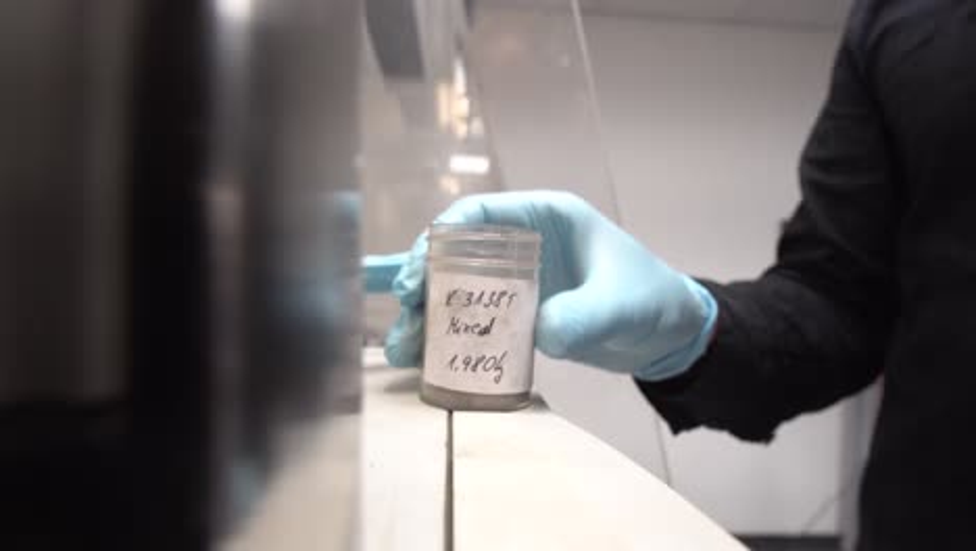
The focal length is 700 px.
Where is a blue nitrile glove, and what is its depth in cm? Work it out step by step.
Pixel: (576, 289)
Endpoints: (376, 259), (714, 322)
Apparent size = √((714 − 376)² + (322 − 259)²) = 344 px
Physical size ≈ 18.0 cm
Distance = focal length × physical size ÷ apparent size = 700 × 18.0 ÷ 344 = 36.6 cm
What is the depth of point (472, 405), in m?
0.298
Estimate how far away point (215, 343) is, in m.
0.094
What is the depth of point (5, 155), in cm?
8.7
